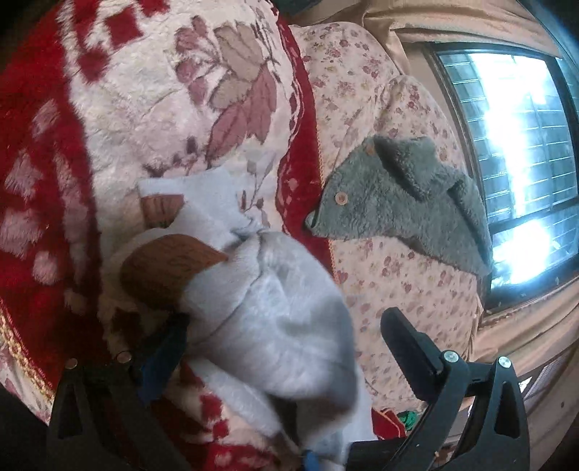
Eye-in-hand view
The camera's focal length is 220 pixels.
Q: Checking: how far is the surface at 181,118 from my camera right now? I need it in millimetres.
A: 122 millimetres
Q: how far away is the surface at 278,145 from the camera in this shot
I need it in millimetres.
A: 297 millimetres
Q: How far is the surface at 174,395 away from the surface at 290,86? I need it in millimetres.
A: 376 millimetres
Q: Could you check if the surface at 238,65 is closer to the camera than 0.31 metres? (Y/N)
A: Y
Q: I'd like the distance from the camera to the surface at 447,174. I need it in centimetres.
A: 41.2 centimetres
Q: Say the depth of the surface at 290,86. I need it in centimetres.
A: 26.8 centimetres
